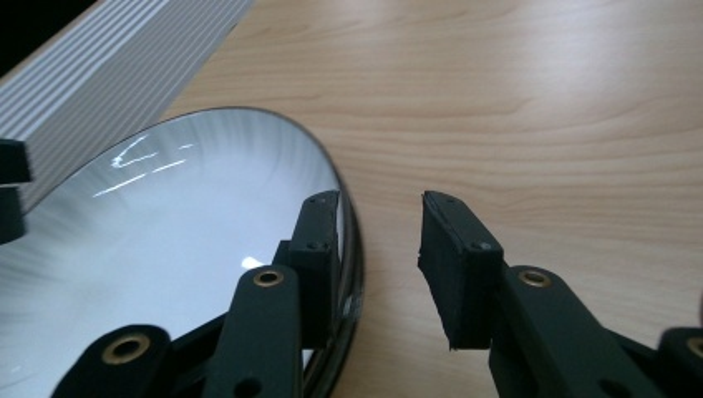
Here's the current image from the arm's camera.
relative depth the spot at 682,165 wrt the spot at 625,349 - 9.7 cm
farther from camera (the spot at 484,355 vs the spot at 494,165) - the spot at 494,165
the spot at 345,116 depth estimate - 23.5 cm
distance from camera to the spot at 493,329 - 7.5 cm
